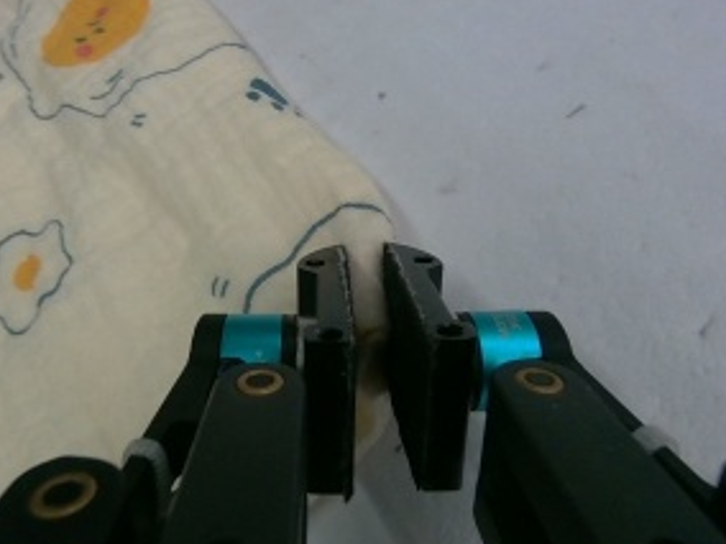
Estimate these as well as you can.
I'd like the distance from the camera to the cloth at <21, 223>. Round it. 14 cm
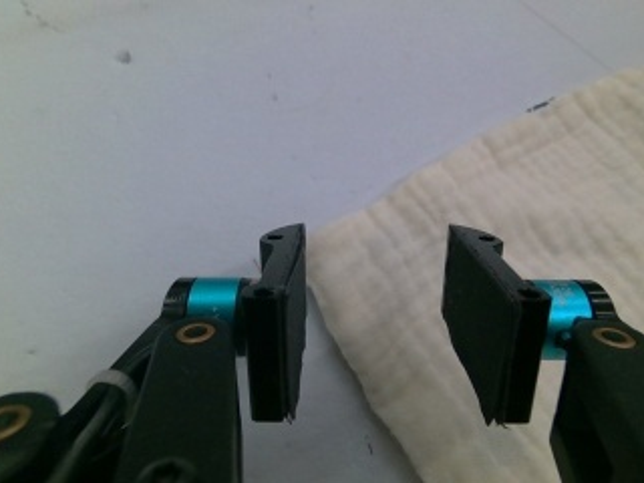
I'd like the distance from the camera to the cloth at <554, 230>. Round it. 15 cm
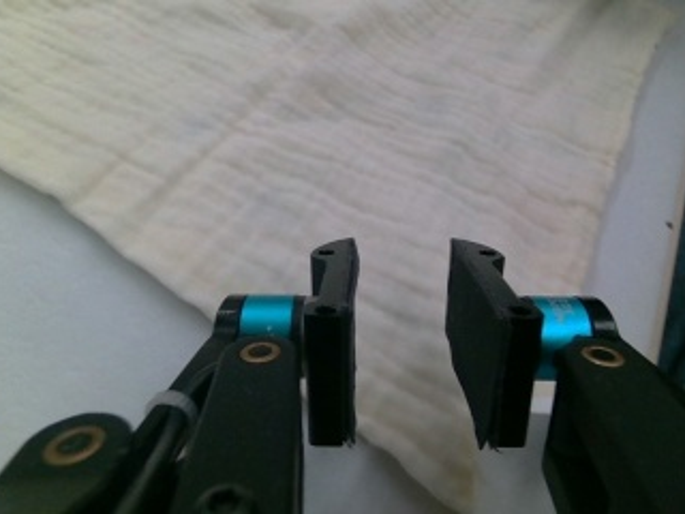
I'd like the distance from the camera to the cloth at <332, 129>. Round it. 19 cm
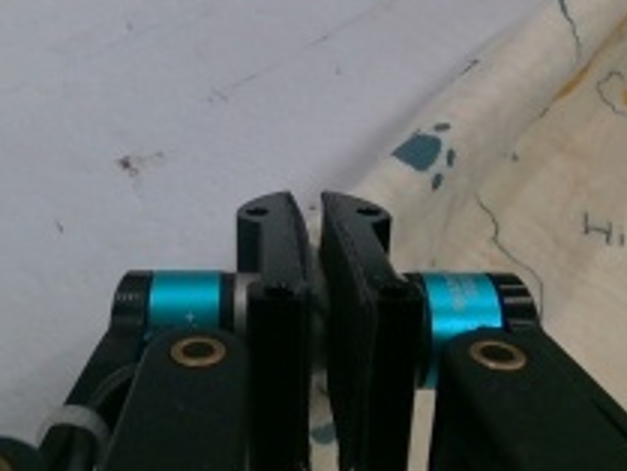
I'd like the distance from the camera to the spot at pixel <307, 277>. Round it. 9 cm
